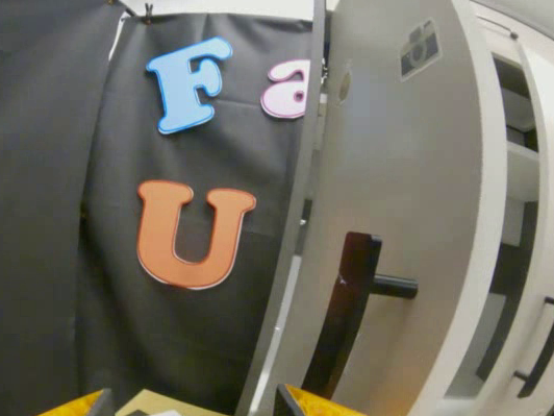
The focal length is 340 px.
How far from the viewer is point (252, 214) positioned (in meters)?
0.856

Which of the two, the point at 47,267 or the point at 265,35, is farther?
the point at 265,35

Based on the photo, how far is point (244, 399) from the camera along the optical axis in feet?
1.146

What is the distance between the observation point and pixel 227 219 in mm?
851

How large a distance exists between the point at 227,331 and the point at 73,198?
587mm

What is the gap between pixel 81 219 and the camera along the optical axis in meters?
0.832

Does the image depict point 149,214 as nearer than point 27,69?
No

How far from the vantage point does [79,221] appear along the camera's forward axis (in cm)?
82.1

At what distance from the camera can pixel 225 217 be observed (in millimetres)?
851

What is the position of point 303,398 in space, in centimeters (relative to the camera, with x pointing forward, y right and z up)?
(12.4, 1.6, -9.3)

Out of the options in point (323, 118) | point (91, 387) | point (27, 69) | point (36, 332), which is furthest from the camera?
point (91, 387)

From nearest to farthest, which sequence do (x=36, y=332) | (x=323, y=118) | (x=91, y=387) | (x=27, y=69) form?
(x=323, y=118), (x=27, y=69), (x=36, y=332), (x=91, y=387)

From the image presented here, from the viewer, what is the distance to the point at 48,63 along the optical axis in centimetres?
60.4

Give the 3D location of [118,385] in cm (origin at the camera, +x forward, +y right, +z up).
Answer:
(83.7, -48.8, -64.6)

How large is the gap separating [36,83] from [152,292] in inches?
27.75

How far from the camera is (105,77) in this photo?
33.18 inches

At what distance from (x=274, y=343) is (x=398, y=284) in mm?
236

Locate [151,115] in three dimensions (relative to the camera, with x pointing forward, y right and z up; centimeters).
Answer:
(87.9, -34.5, 31.3)

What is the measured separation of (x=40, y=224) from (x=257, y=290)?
59.0cm

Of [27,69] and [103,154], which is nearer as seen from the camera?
[27,69]

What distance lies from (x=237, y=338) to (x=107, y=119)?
800 millimetres

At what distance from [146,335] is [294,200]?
75.7cm

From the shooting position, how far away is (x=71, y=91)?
0.699 m
